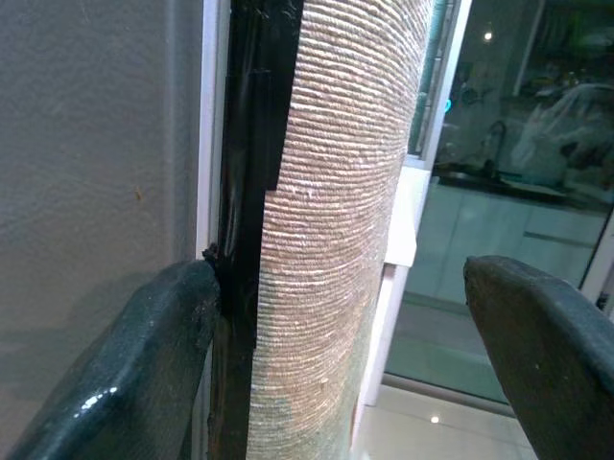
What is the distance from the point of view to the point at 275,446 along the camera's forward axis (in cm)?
12.7

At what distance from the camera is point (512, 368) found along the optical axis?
80mm

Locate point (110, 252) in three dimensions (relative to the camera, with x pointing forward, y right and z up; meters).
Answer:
(0.115, -0.058, -0.006)

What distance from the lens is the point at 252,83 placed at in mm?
78

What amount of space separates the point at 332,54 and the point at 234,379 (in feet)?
0.28

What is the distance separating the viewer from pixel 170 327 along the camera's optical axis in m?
0.07

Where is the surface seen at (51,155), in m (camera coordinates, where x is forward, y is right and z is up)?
(0.101, -0.067, 0.020)

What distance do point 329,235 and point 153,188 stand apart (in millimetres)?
50

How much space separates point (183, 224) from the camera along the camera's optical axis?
11.1cm

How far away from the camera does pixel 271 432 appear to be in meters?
0.12

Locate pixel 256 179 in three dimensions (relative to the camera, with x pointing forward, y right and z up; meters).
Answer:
(0.087, -0.012, 0.011)

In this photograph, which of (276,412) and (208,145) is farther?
(276,412)

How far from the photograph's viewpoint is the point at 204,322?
0.288 feet

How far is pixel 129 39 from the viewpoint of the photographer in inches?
3.78

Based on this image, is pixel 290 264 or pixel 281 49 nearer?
pixel 281 49

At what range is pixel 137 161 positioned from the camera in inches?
4.09

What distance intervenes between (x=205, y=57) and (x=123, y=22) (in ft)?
0.09

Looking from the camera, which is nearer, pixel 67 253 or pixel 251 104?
pixel 251 104

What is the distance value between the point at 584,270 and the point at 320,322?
1.22 m

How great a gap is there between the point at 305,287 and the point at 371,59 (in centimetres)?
5.8

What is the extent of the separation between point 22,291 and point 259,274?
0.07 meters
